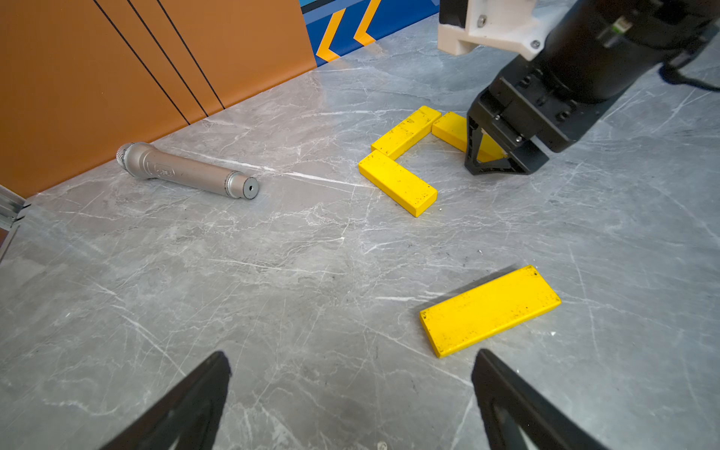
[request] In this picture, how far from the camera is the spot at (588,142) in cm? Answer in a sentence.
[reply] The camera is separated from the spot at (588,142) by 25.5 centimetres.
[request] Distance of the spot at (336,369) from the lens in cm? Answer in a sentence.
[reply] The spot at (336,369) sits 19.0 centimetres from the camera.
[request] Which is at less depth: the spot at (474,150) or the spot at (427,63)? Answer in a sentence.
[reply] Of the spot at (427,63) and the spot at (474,150), the one nearer the lens is the spot at (474,150).
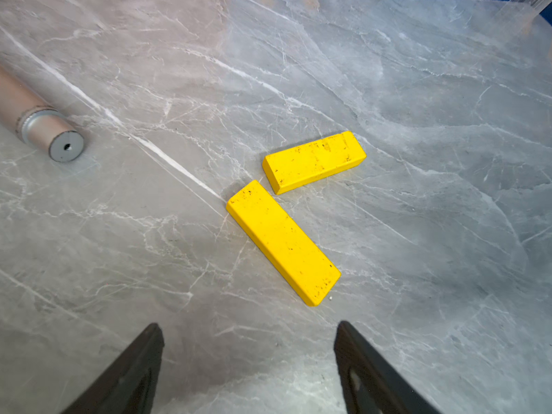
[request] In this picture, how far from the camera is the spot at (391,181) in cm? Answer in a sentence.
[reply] The camera is separated from the spot at (391,181) by 23.2 centimetres.
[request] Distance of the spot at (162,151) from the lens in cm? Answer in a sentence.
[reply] The spot at (162,151) sits 18.3 centimetres from the camera.
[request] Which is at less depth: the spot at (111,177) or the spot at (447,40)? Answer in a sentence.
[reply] Of the spot at (447,40) and the spot at (111,177), the one nearer the lens is the spot at (111,177).
